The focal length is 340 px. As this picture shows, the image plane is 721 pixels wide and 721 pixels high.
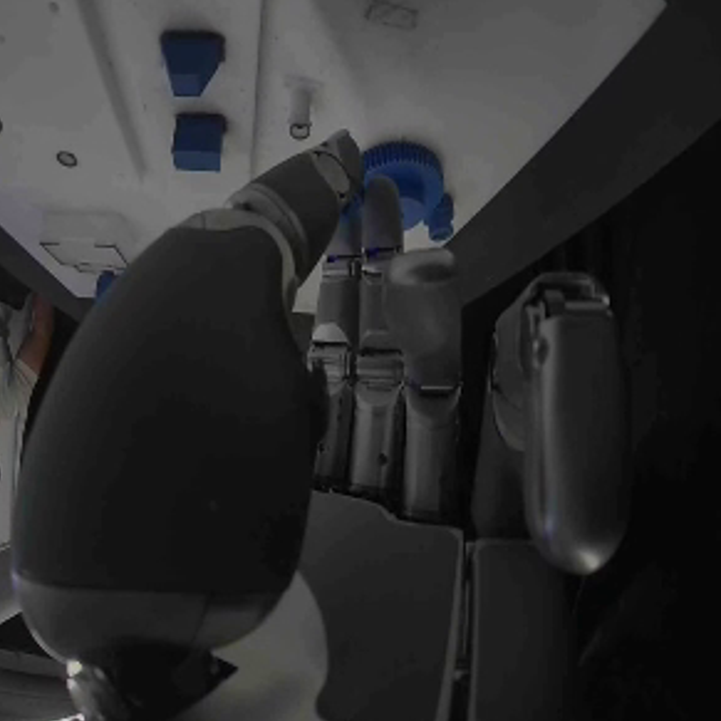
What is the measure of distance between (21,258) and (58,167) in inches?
7.67

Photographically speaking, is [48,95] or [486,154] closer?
[48,95]

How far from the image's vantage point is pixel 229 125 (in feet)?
0.43

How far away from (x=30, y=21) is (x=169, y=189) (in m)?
0.12

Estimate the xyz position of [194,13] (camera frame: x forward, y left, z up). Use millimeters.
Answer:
(81, 54, 97)

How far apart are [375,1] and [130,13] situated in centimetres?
9.1

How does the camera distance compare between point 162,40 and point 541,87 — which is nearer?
point 162,40

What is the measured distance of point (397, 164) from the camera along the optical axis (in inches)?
6.40

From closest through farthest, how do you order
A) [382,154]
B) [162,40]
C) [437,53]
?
[162,40] → [437,53] → [382,154]

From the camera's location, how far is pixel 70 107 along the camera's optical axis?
98mm

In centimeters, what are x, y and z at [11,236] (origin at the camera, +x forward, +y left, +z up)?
(18.1, 30.5, 7.8)

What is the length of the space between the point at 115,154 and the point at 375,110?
0.462 feet

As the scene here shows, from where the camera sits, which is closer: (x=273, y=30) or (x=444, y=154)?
(x=273, y=30)

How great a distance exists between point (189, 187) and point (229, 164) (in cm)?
3.9

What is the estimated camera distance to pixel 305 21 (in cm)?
9.8

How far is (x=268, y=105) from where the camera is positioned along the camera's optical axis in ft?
0.43

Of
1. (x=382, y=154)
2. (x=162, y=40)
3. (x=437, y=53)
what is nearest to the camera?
(x=162, y=40)

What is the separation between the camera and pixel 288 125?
0.14 metres

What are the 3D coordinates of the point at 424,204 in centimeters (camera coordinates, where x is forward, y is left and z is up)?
(18.3, -3.8, 6.9)

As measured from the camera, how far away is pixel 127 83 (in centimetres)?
10.0

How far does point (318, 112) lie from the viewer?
0.14m

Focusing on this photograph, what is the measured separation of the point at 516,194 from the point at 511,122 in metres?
0.06

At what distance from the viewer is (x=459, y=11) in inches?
3.86
